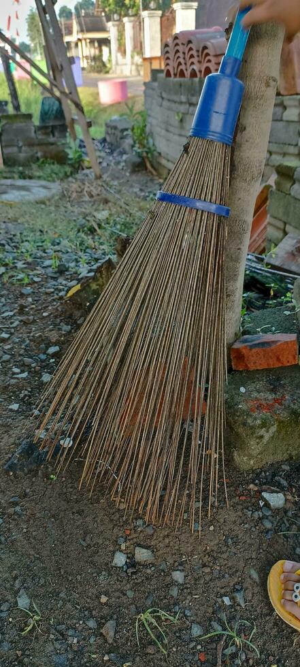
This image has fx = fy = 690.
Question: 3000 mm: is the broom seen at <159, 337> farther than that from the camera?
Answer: Nope

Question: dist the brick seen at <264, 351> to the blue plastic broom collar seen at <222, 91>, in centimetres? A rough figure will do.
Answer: Approximately 55 cm

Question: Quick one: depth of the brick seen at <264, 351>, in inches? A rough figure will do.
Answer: Approximately 59 in

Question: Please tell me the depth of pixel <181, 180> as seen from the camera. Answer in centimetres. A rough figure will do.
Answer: Approximately 131 cm

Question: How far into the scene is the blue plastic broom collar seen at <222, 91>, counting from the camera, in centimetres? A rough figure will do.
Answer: Approximately 125 cm

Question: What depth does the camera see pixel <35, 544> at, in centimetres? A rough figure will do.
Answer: Approximately 133 cm

